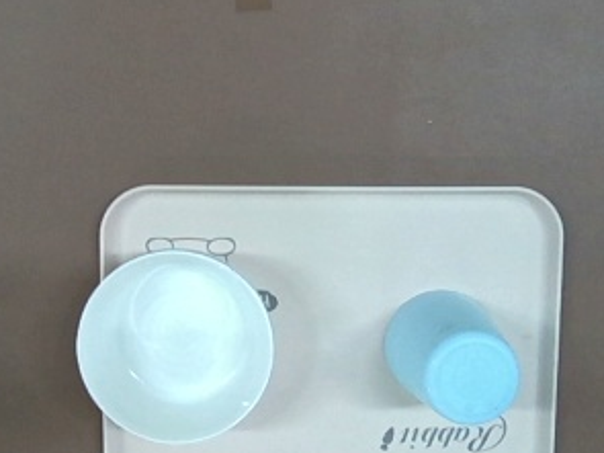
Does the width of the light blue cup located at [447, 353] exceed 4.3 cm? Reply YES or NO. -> YES
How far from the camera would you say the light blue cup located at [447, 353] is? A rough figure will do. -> ~45 cm
